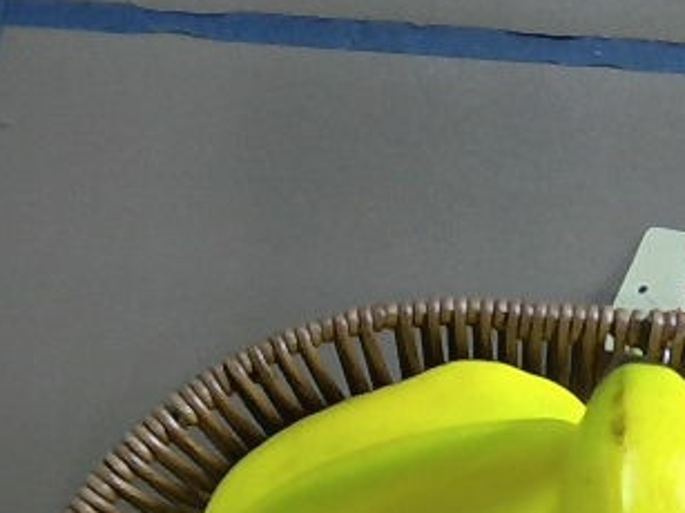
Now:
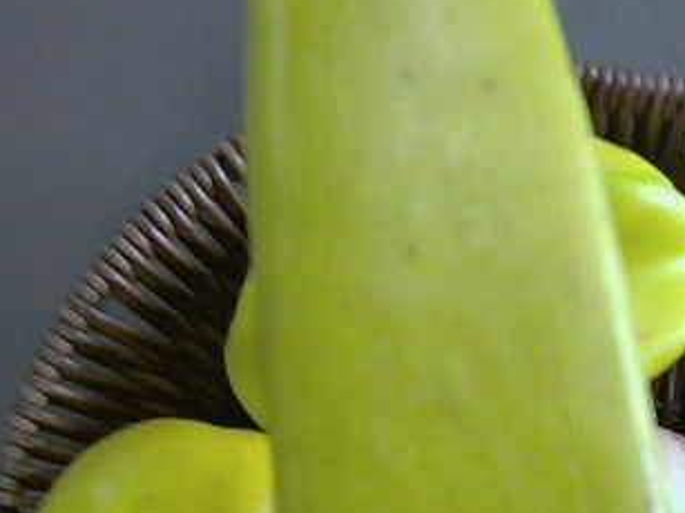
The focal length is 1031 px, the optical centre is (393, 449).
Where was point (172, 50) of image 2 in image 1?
[134, 289]
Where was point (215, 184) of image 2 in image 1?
[168, 431]
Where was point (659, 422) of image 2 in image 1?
out of view
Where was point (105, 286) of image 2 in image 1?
out of view
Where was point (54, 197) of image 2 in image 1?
[34, 430]
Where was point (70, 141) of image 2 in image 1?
[46, 378]
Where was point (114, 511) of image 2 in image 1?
out of view
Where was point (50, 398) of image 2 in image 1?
out of view
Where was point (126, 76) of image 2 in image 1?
[93, 316]
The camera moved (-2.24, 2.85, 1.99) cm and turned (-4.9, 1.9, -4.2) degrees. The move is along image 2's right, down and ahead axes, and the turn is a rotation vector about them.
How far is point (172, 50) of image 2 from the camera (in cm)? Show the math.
Same point in image 1: (134, 289)
Lens distortion: small
Corrected for the turn = (134, 289) rotated by (4.9, -1.9, 4.2) degrees = (108, 175)
Shift in y = 175 − 50 = 125 px
Pixels from centre = 175 − 449 = -274 px
Depth = (focal length × move down − pixels from centre × move ahead) / shift = (1031 × 2.85 − (-274) × 1.99) / 125 = (2938.35 − (-545.26)) / 125 = 3483.61 / 125 = 27.9 cm
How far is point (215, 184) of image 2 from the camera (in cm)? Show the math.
Same point in image 1: (168, 431)
Lens distortion: small
Corrected for the turn = (168, 431) rotated by (4.9, -1.9, 4.2) degrees = (136, 324)
Shift in y = 324 − 184 = 140 px
Pixels from centre = 324 − 449 = -125 px
Depth = (focal length × move down − pixels from centre × move ahead) / shift = (1031 × 2.85 − (-125) × 1.99) / 140 = (2938.35 − (-248.75)) / 140 = 3187.1 / 140 = 22.8 cm
